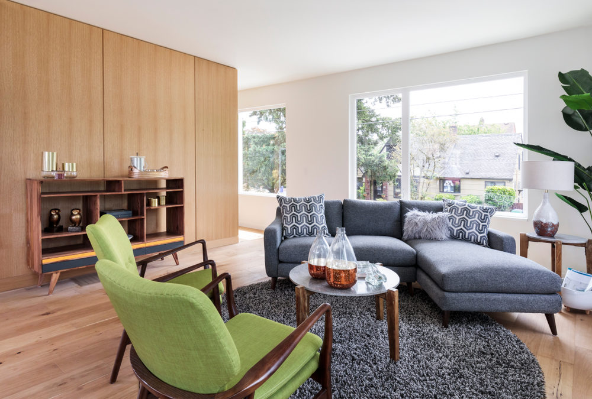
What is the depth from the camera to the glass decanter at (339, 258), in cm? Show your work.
Edge pixels: (341, 227), (341, 289)
True span across the line of sight ≈ 37.1 cm
Apparent span = 289 − 227 = 62 px
Focal length ≈ 350 px
Distance from the camera = focal length × true span ÷ apparent span = 350 × 37.1 ÷ 62 = 209.4 cm
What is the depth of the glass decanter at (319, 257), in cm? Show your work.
Edge pixels: (322, 228), (315, 278)
True span across the line of sight ≈ 32.4 cm
Apparent span = √((322 − 315)² + (278 − 228)²) = 50 px
Distance from the camera = focal length × true span ÷ apparent span = 350 × 32.4 ÷ 50 = 226.8 cm
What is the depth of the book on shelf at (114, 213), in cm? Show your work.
Edge pixels: (99, 214), (132, 213)
True span across the line of sight ≈ 36.3 cm
Apparent span = √((132 − 99)² + (214 − 213)²) = 33 px
Distance from the camera = focal length × true span ÷ apparent span = 350 × 36.3 ÷ 33 = 385.0 cm
